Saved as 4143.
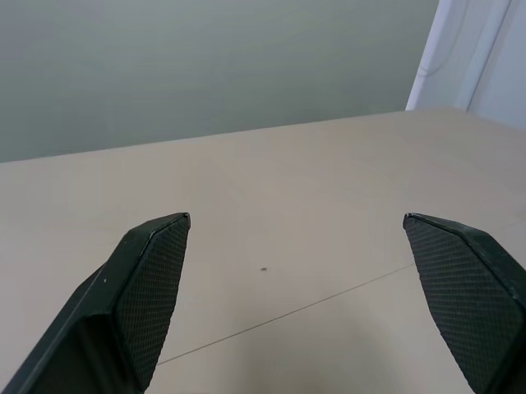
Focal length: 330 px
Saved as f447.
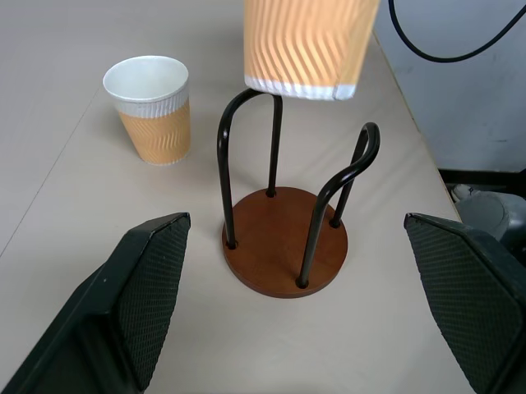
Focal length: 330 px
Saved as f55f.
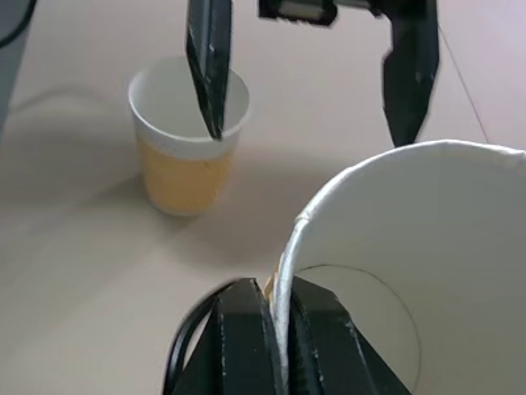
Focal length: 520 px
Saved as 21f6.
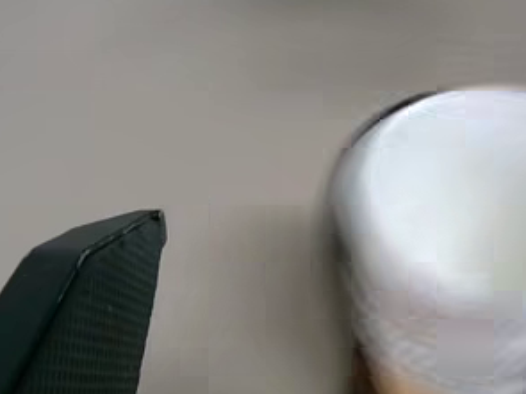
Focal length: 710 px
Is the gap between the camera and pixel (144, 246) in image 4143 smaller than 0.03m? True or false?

false

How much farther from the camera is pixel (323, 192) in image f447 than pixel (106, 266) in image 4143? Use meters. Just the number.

0.105

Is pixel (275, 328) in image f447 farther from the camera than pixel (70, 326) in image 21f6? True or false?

true

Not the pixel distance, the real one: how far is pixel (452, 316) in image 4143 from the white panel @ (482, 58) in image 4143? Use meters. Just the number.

1.126

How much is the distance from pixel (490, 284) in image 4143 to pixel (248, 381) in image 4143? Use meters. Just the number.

0.197

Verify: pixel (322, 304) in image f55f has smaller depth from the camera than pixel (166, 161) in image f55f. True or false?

true

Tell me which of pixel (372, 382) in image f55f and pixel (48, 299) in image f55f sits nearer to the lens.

pixel (372, 382) in image f55f

